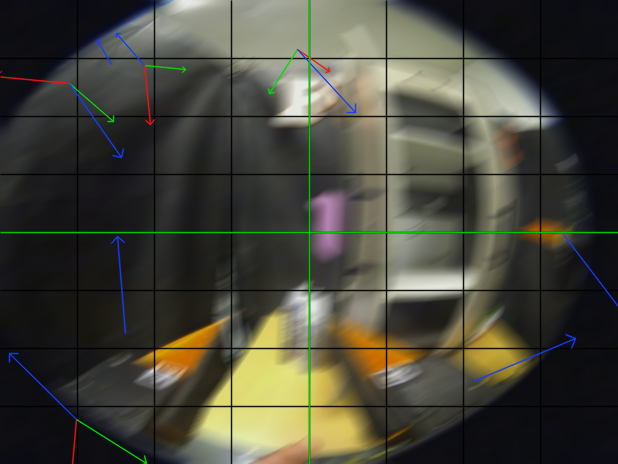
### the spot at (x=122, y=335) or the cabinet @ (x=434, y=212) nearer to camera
That would be the spot at (x=122, y=335).

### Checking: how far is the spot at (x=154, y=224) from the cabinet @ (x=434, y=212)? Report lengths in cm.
The distance is about 89.6 centimetres.

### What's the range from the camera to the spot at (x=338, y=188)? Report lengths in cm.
Estimated at 75.3 centimetres.

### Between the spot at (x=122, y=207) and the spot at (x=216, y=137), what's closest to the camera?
The spot at (x=122, y=207) is the nearer one.

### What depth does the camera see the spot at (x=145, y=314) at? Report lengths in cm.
Close to 33.9 centimetres.

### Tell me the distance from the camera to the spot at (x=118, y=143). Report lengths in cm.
It's about 25.4 centimetres away.

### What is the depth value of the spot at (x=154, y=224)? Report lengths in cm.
The depth is 38.8 centimetres.

